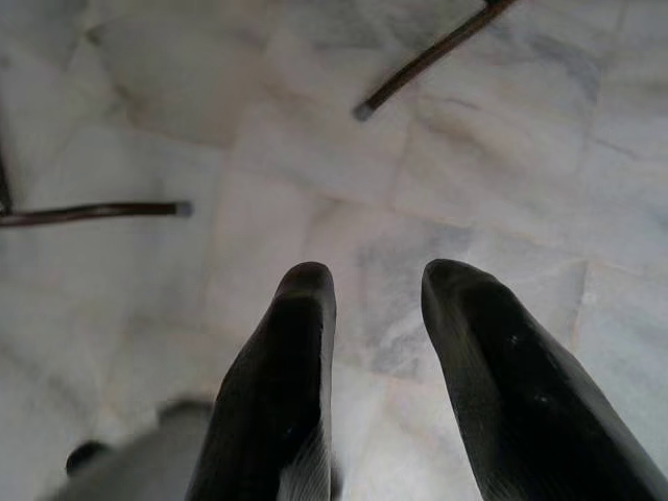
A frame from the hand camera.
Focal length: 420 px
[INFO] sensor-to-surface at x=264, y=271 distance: 26.7 in
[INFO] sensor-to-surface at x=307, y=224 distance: 27.3 in
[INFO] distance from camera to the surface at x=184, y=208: 29.3 in
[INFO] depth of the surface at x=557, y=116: 28.3 in
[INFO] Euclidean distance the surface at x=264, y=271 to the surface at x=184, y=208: 7.9 in
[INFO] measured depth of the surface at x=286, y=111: 31.1 in
